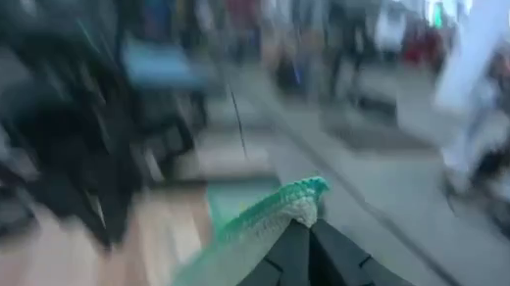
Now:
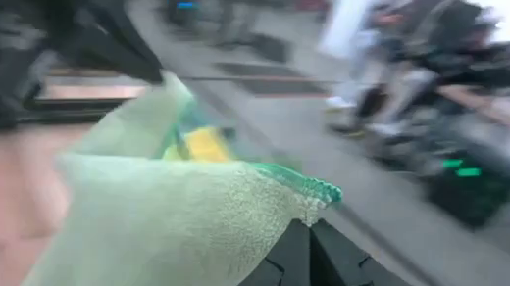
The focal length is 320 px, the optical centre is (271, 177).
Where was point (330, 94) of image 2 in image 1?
[444, 153]
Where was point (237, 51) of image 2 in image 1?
[345, 111]
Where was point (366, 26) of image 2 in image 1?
[484, 81]
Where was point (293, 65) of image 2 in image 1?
[405, 123]
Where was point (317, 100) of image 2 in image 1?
[430, 160]
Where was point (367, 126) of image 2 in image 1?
[488, 190]
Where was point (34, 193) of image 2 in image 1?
[140, 259]
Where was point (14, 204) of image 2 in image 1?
[123, 268]
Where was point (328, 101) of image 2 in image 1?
[442, 161]
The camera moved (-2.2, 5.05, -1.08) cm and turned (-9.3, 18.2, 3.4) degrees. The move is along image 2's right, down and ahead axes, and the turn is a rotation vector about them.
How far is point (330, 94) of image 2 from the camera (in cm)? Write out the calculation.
Match in image 1: (444, 153)
Lens distortion: small
Corrected for the turn = (444, 153) rotated by (9.3, -18.2, -3.4) degrees = (328, 98)
Disparity in y = 98 − 94 = 4 px, too small to triangulate
Depth by eye ≈ 422.5 cm
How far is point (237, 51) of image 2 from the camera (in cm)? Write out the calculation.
Match in image 1: (345, 111)
Lens distortion: small
Corrected for the turn = (345, 111) rotated by (9.3, -18.2, -3.4) degrees = (237, 55)
Disparity in y = 55 − 51 = 4 px, too small to triangulate
Depth by eye ≈ 469.3 cm
